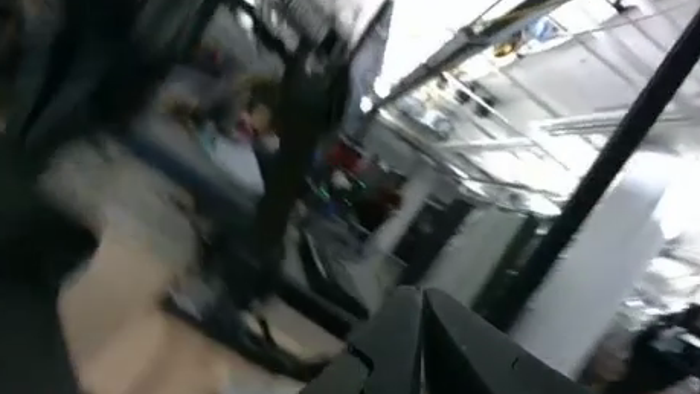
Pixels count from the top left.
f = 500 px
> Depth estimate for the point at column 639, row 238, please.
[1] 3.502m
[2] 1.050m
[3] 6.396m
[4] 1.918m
1
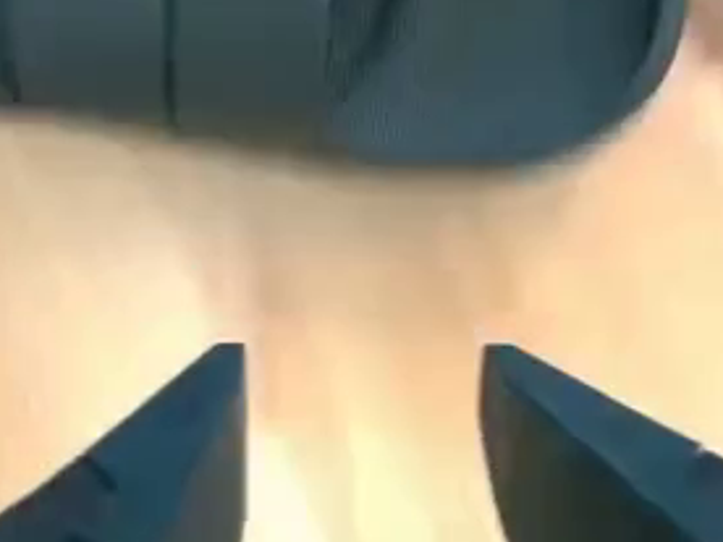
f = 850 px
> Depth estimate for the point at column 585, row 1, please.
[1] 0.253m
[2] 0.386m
1
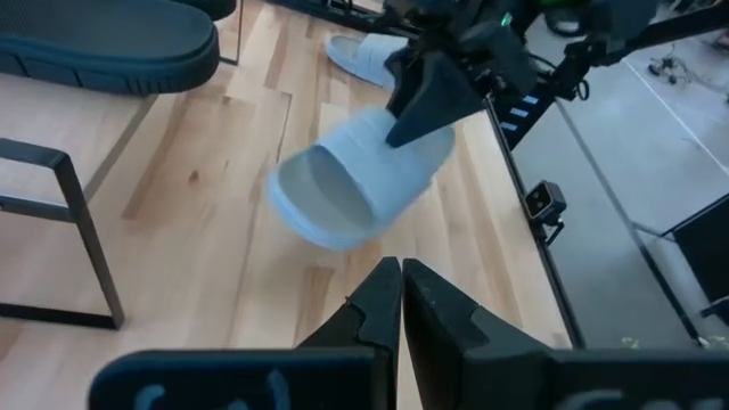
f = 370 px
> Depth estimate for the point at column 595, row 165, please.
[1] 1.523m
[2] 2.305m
2
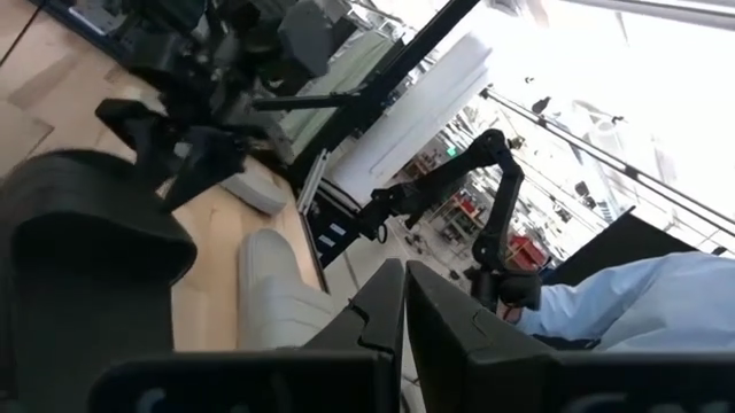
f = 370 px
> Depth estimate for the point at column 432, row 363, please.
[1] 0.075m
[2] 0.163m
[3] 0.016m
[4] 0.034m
1
